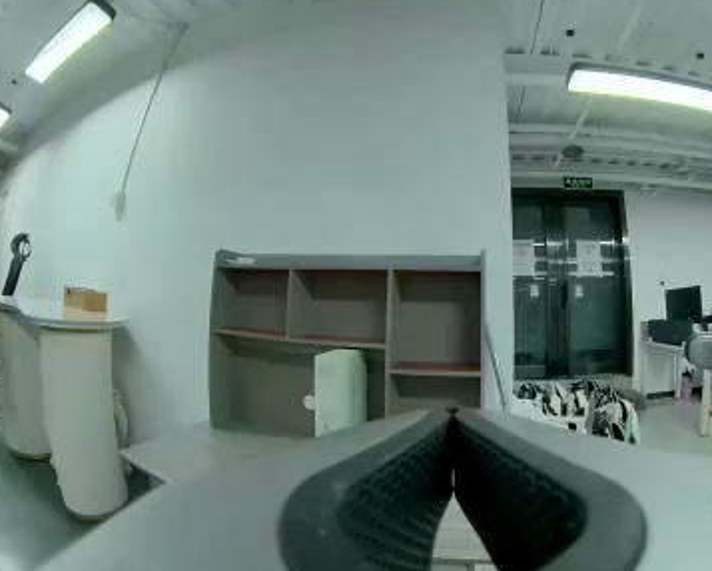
**Question:** Which is the more distant of the point at <359, 250> and the point at <709, 194>?
**Answer:** the point at <709, 194>

**Question:** Which is the more distant of the point at <437, 48> and the point at <555, 106>?
**Answer:** the point at <555, 106>

**Question:** Which is the more distant of the point at <597, 238> and the point at <601, 408>?
**Answer:** the point at <597, 238>

**Question:** Work out how far the point at <401, 166> is from the camera's viewpoint.
**Answer:** 0.96m

**Question:** I need the actual distance from the point at <709, 194> to the point at <601, 408>, not the on-screen one.
**Answer:** 3.49m

**Question:** Determine the distance from the point at <597, 238> to the point at <555, 106>.
**Answer:** 1.89m

**Question:** Roughly how far is the point at <401, 166> from the point at <437, 48> in the actual scene?
**Answer:** 0.56m

